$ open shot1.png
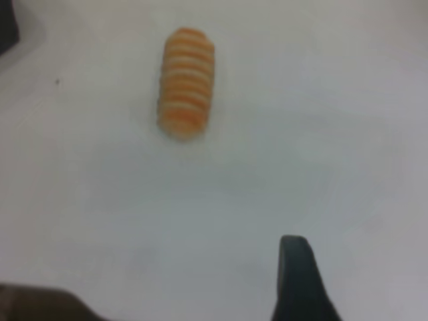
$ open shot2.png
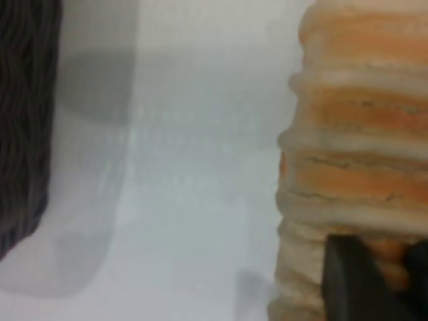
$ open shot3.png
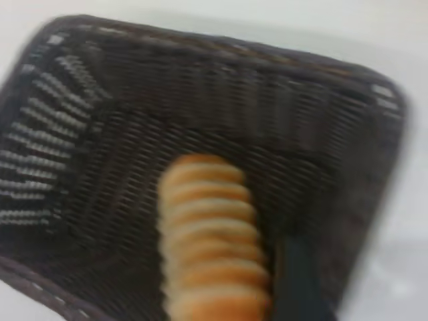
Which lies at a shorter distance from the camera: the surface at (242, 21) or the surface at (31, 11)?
Should be the surface at (242, 21).
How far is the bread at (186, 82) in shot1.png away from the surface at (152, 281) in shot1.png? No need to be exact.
It's about 22 centimetres.
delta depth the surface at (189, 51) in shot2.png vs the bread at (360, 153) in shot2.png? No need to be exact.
Looks like 5 centimetres.
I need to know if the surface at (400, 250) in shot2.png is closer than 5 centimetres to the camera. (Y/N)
N.
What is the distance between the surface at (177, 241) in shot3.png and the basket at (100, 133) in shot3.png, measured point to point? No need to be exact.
It comes to 17 centimetres.
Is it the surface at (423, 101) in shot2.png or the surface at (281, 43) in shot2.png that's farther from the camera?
The more distant is the surface at (281, 43) in shot2.png.
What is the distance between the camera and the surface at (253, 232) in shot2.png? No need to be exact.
About 17 centimetres from the camera.
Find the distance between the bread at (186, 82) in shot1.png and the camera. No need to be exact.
Around 46 centimetres.
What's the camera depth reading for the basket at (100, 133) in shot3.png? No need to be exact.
38 centimetres.
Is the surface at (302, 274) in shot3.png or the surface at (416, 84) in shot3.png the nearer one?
The surface at (302, 274) in shot3.png is closer.
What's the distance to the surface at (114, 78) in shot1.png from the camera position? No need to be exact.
It's 52 centimetres away.
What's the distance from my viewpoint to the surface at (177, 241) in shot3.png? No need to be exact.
I'd say 26 centimetres.
